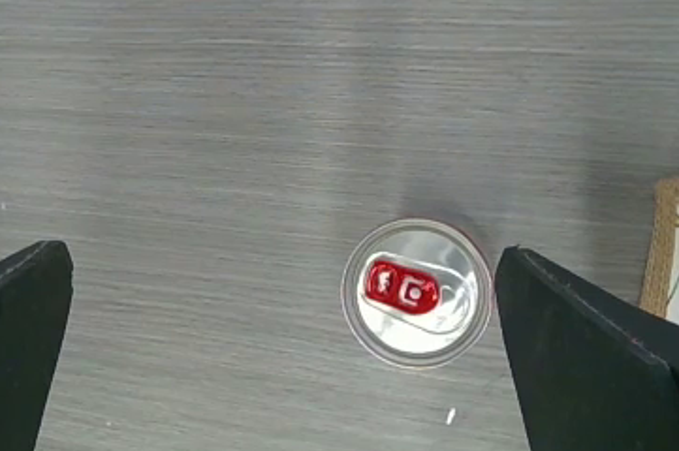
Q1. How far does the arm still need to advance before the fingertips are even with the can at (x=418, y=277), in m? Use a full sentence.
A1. Along where the gripper points, the separation between its tips and the can at (x=418, y=277) is 0.053 m.

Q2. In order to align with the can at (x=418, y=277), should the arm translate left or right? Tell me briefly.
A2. The can at (x=418, y=277) lies to the gripper's right.

